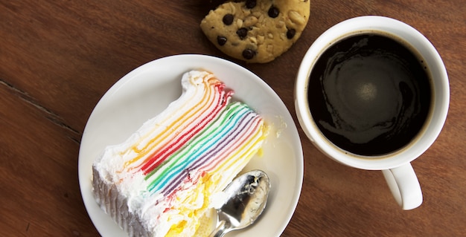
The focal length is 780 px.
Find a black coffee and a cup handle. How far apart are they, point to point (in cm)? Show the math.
Black coffee: pixel (370, 93), depth ~ 44.2 cm
Cup handle: pixel (404, 186), depth ~ 43.5 cm
Gap across the image ~ 5.5 cm
Depth gap = 44.2 - 43.5 = 0.7 cm
Straight-line distance = sqrt(gap across the image**2 + depth gap**2) = sqrt(5.5**2 + 0.7**2) = 5.5 cm
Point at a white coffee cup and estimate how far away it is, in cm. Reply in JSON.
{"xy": [412, 149], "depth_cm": 43.3}
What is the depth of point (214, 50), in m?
0.501
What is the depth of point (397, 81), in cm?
44.3
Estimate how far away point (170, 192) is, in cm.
43.6
